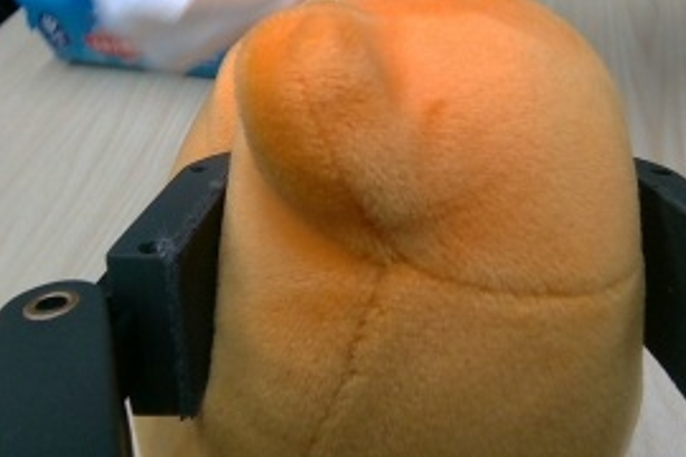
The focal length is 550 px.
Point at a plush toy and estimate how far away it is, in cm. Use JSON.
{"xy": [430, 298], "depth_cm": 6.3}
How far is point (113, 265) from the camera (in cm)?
6.6
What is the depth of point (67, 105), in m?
0.356
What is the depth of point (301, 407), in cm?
6.4
